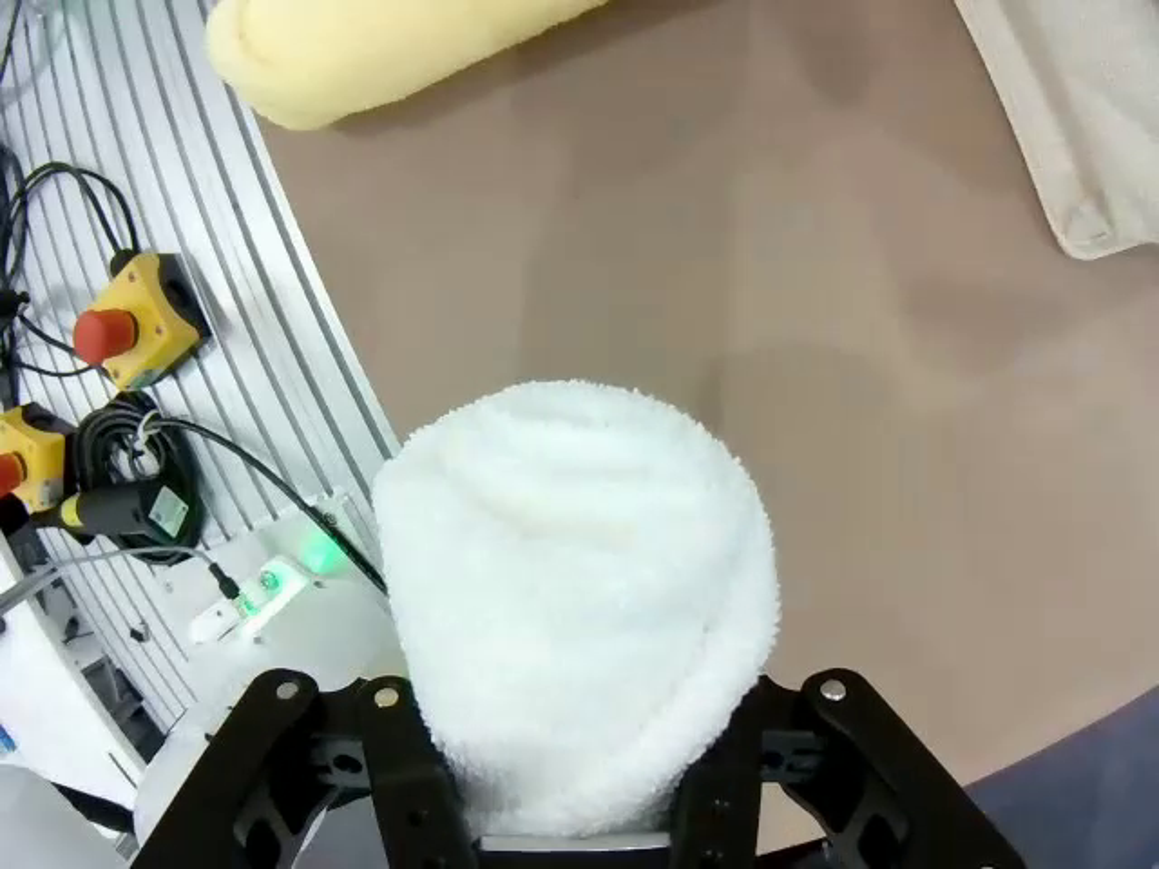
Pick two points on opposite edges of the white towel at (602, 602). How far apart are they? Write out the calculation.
True size ≈ 6.0 cm
Edge pixels: (400, 636), (773, 575)
Apparent size = √((773 - 400)² + (636 - 575)²) = 378 px
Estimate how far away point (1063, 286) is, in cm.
23.9
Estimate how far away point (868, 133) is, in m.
0.23
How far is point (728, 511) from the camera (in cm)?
9.9
